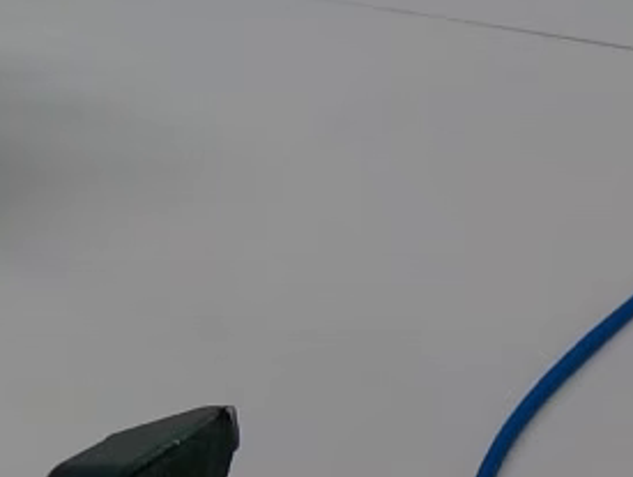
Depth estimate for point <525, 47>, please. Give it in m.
Estimated at 0.378 m.

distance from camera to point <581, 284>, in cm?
28.6 cm.

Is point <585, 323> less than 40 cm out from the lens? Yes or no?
yes

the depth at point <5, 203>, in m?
Approximately 0.419 m.

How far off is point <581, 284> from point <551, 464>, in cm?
Approximately 6.7 cm.

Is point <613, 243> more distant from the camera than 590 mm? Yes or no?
no

